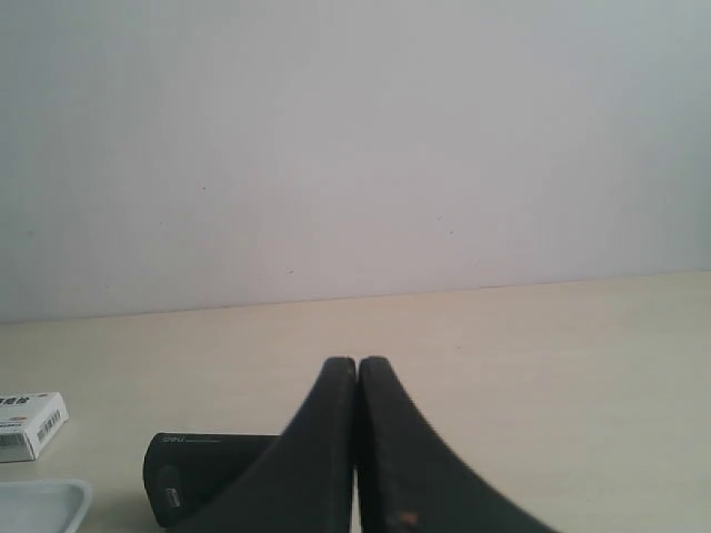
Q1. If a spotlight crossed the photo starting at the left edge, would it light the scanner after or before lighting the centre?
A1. before

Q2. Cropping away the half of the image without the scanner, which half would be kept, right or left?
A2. left

